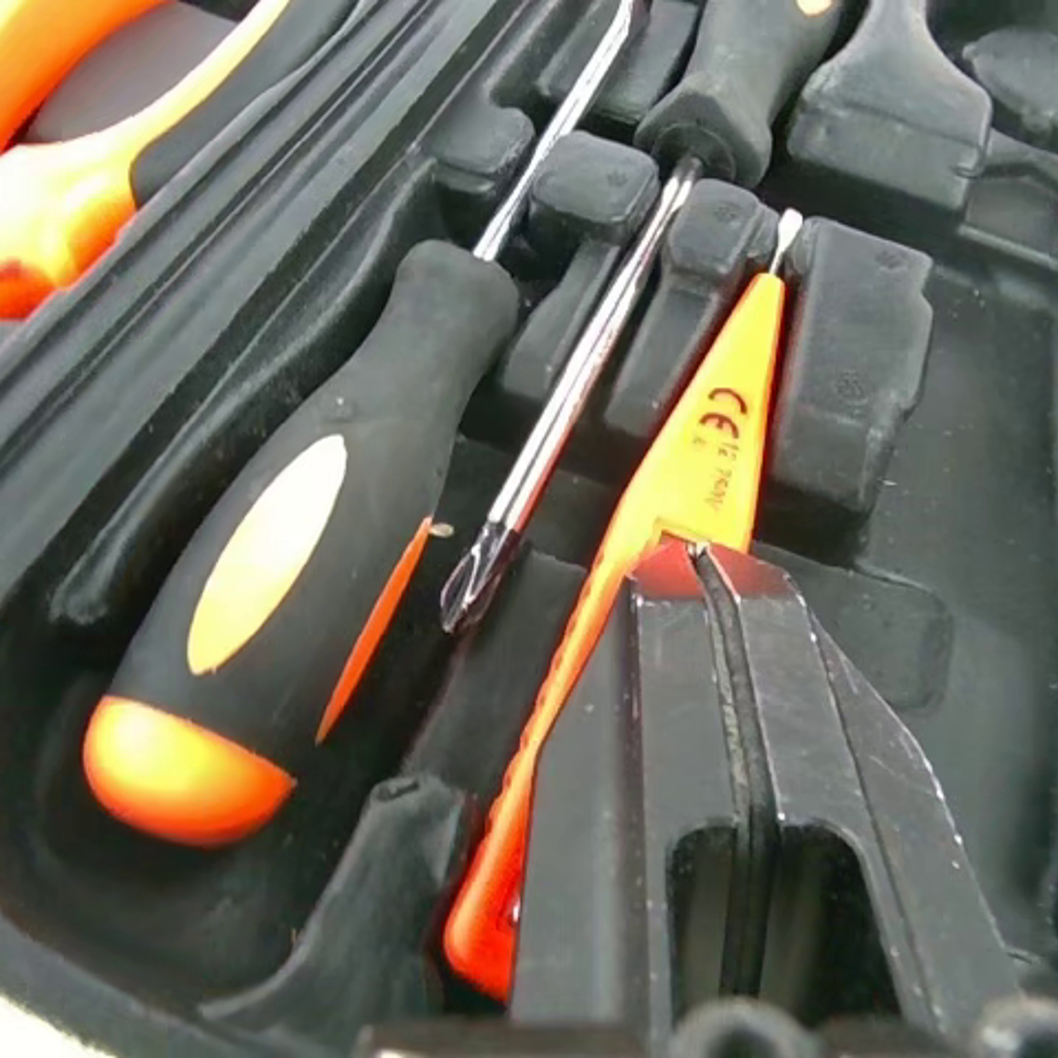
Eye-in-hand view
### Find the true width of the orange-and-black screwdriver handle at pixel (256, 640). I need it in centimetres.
~2.2 centimetres

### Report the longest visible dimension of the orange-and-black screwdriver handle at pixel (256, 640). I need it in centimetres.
~8.1 centimetres

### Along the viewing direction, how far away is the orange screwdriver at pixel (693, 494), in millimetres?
~109 millimetres

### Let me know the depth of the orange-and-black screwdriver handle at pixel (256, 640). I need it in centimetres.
~8.9 centimetres

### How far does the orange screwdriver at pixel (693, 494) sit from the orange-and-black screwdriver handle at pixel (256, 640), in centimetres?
~5.3 centimetres

